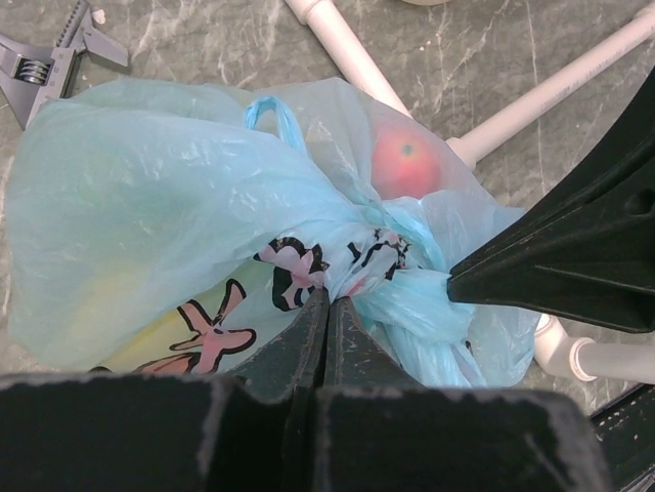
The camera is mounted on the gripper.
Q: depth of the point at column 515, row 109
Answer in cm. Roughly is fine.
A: approx. 38 centimeters
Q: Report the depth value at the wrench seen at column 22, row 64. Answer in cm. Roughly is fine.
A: approx. 30 centimeters
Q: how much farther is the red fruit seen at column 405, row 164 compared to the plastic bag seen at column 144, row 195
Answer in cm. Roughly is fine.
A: approx. 13 centimeters
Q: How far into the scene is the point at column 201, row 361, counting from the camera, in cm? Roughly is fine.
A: approx. 17 centimeters
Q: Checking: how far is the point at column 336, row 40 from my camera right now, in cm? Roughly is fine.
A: approx. 34 centimeters
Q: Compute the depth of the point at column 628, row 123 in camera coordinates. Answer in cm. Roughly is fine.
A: approx. 15 centimeters
